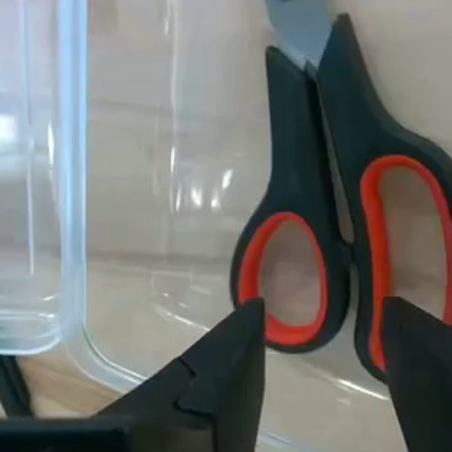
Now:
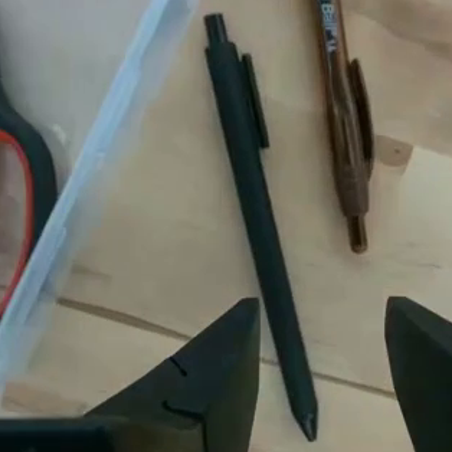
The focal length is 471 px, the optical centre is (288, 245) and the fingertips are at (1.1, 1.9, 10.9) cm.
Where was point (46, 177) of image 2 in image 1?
out of view
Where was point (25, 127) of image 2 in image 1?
[421, 142]
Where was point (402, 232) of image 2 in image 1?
out of view
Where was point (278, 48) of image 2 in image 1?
out of view
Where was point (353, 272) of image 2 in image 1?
out of view
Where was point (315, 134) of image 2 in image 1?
out of view
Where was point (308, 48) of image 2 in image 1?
out of view
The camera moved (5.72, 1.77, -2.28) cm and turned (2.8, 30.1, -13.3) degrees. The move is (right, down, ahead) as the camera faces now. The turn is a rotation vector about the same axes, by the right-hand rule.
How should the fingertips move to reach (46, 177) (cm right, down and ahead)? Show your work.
Match in image 1: out of view, so can't triangulate
Depth ≈ 15.1 cm
Right of the camera = (x - centre x) · depth / focal length = (46 - 288) · 15.1 / 471 = -7.8 cm
Down from the camera = (y - centre y) · depth / focal length = (177 - 245) · 15.1 / 471 = -2.2 cm
From the fingertips = (right, down, depth) - fingertips = (-7.8, -2.2, 15.1) - (1.1, 1.9, 10.9) = (-8.9, -4.1, 4.2) cm
If I closed now, would that point be between the fingertips? no
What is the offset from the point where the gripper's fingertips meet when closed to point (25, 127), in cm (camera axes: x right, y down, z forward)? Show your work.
Match in image 1: (421, 142)
Lens distortion: small
Corrected for the turn = (421, 142) rotated by (-2.8, -30.1, 13.3) degrees = (187, 171)
Shift in x = 187 - 25 = 162 px
Pixels from centre = 187 - 288 = -101 px
Depth = (focal length · move right - pixels from centre · move ahead) / shift = (471 · 5.72 - (-101) · (-2.28)) / 162 = (2694.12 - 230.28) / 162 = 2463.84 / 162 = 15.2 cm
Right of the camera = (x - centre x) · depth / focal length = (25 - 288) · 15.2 / 471 = -8.5 cm
Down from the camera = (y - centre y) · depth / focal length = (127 - 245) · 15.2 / 471 = -3.8 cm
From the fingertips = (right, down, depth) - fingertips = (-8.5, -3.8, 15.2) - (1.1, 1.9, 10.9) = (-9.6, -5.7, 4.3) cm
If I closed now, would that point be between the fingertips? no
